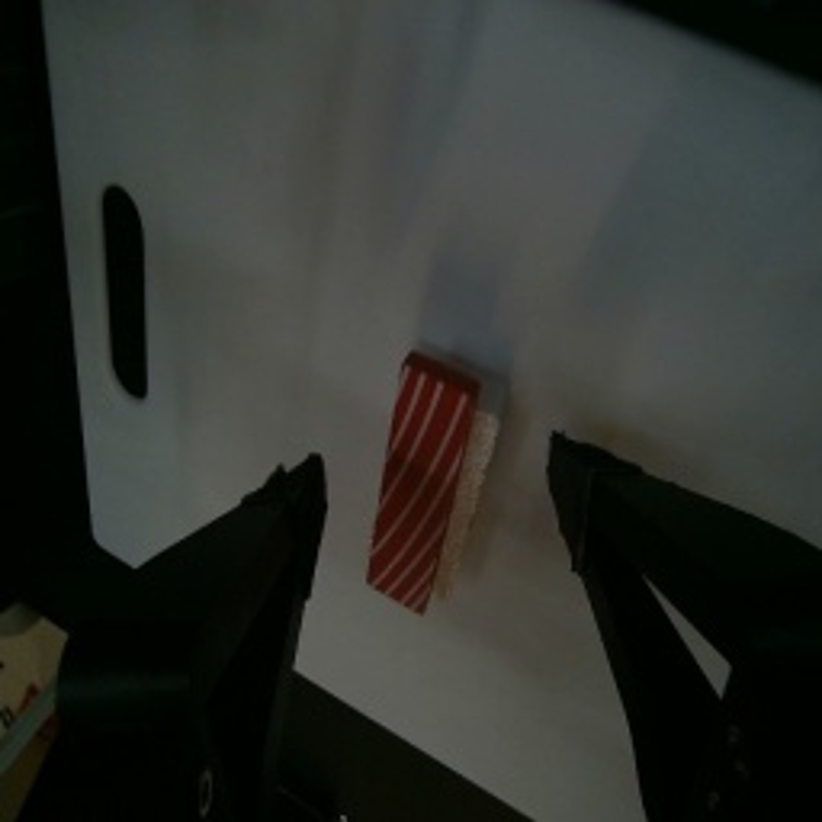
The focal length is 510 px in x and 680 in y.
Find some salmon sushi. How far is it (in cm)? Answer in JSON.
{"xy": [435, 476], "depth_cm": 18.9}
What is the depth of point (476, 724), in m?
0.27
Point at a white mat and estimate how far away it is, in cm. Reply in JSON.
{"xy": [640, 226], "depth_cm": 16.7}
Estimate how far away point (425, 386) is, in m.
0.18
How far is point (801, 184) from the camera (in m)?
0.15
